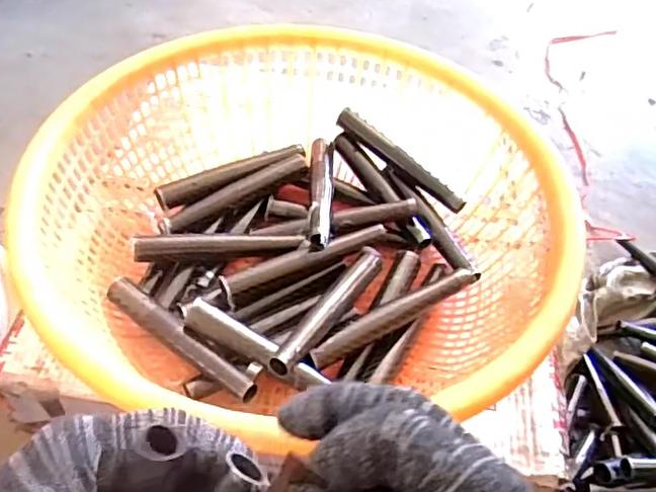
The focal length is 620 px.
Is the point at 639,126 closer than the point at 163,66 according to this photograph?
No

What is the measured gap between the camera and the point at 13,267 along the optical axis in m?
0.390

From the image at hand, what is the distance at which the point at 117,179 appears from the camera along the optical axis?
540 millimetres

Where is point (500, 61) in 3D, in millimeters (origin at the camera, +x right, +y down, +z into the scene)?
(354, -380, 1282)

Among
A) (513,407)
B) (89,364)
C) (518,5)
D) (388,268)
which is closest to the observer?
(89,364)

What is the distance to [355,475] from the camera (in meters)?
0.215

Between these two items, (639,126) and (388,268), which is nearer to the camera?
(388,268)

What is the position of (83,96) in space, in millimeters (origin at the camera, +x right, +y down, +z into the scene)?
(-198, -121, 489)

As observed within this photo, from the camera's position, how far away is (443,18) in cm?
133.4

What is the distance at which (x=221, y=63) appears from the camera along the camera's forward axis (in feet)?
1.903

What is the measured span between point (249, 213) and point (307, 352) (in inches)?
6.84

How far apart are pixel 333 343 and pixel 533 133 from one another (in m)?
0.231

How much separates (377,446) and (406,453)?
1.0 centimetres

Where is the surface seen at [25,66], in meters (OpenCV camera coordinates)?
(-0.596, -0.355, 1.188)

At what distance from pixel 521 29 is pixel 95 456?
4.399 feet

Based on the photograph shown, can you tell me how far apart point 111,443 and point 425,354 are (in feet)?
1.063

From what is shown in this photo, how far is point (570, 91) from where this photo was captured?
125.2 cm

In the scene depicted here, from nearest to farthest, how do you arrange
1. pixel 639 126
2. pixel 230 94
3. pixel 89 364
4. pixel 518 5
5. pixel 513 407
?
pixel 89 364 < pixel 513 407 < pixel 230 94 < pixel 639 126 < pixel 518 5

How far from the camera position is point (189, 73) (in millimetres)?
570

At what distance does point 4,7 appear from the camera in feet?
4.375

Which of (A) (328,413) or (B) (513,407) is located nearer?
(A) (328,413)

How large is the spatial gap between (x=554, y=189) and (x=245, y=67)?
0.999ft

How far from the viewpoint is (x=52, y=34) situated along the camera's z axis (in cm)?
126.8
